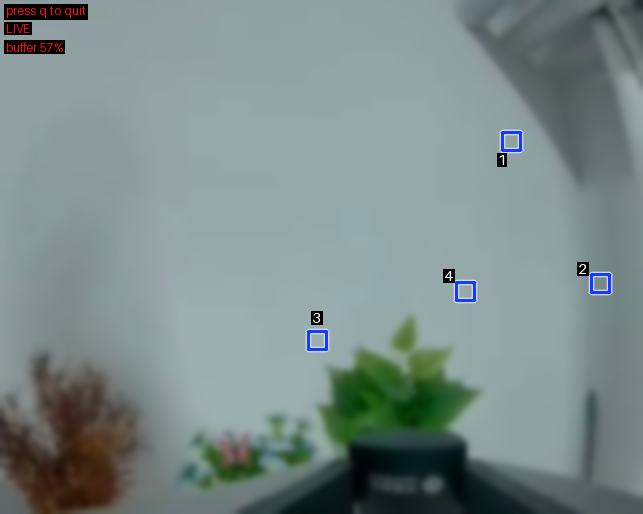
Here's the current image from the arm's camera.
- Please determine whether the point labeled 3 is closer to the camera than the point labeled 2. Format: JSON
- {"result": true}
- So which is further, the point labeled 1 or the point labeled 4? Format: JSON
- {"result": "point labeled 1"}
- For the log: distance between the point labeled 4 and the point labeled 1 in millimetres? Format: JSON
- {"result_mm": 492}
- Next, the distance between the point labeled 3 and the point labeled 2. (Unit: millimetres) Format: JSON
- {"result_mm": 939}
